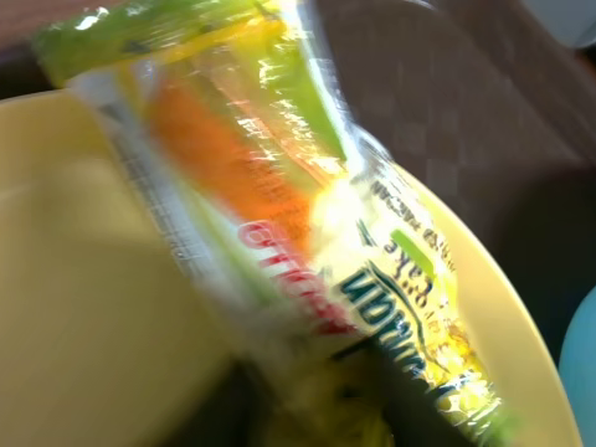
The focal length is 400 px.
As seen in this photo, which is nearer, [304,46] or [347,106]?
[304,46]

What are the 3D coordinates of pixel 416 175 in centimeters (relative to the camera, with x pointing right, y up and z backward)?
(4.0, 1.6, -13.6)

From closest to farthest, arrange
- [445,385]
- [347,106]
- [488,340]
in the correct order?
[445,385], [488,340], [347,106]

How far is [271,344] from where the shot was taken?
78 millimetres

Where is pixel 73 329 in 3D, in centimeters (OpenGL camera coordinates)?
(-5.5, -2.6, -10.0)

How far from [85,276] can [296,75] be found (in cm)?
7.3

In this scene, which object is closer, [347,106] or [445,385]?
[445,385]

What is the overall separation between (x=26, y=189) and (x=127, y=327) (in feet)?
0.136

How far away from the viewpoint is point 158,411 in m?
0.097

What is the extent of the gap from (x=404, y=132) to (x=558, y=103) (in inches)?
3.03

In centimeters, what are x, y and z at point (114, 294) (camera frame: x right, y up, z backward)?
(-4.7, -1.8, -10.5)

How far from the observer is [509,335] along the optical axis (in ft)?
0.328

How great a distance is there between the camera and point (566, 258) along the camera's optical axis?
5.36 inches

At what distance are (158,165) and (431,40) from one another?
0.131 metres

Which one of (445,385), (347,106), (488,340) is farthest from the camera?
(347,106)

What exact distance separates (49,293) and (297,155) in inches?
2.83

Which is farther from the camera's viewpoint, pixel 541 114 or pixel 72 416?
pixel 541 114

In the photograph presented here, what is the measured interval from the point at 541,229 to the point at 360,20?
0.340 feet

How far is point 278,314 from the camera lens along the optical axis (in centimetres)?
7.8

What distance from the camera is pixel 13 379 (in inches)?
3.69

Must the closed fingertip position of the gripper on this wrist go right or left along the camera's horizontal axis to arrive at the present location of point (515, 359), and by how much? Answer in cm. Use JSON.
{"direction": "right", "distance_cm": 5.2}

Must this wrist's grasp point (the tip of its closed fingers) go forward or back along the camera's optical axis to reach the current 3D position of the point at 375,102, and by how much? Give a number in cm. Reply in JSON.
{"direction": "forward", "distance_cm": 4.9}

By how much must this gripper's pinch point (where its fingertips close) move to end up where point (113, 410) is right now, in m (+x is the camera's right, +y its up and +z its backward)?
(-0.046, -0.010, 0.000)

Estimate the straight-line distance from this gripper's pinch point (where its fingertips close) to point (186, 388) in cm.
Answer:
3.1

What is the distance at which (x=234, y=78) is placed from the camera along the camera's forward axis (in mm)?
81

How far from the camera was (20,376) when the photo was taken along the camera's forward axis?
0.309 ft

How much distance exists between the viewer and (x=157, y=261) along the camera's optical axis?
11.0cm
